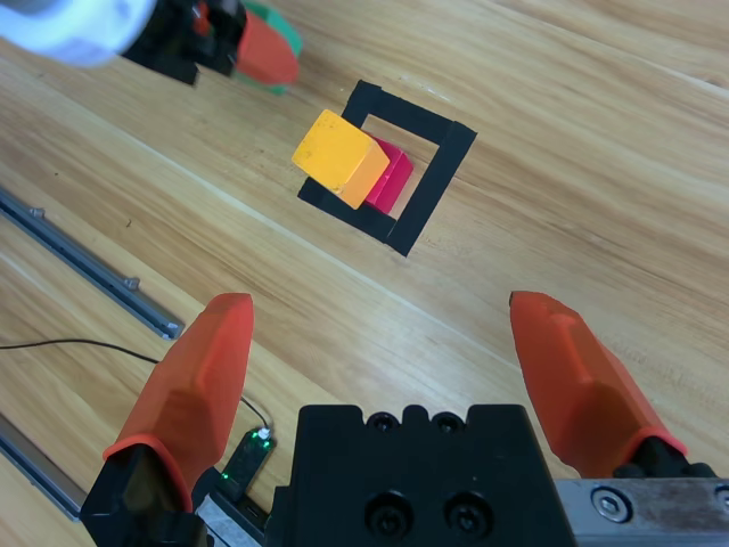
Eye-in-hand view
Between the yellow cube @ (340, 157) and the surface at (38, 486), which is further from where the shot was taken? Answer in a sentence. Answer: In this photo, of the surface at (38, 486) and the yellow cube @ (340, 157), the more distant one is the surface at (38, 486).
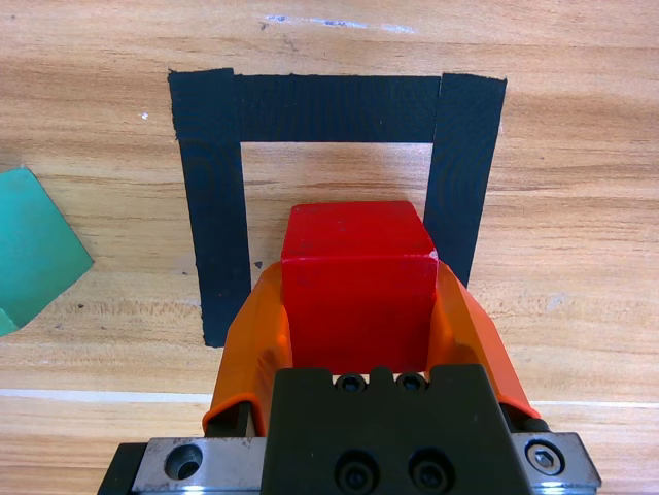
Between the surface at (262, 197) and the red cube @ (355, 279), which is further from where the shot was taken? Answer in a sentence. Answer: In this photo, of the red cube @ (355, 279) and the surface at (262, 197), the more distant one is the surface at (262, 197).
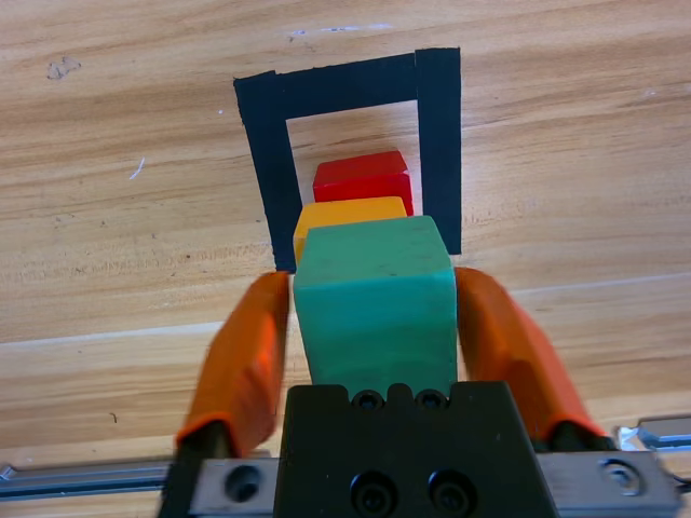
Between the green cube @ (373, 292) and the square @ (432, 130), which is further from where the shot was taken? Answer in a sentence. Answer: In this photo, of the square @ (432, 130) and the green cube @ (373, 292), the more distant one is the square.
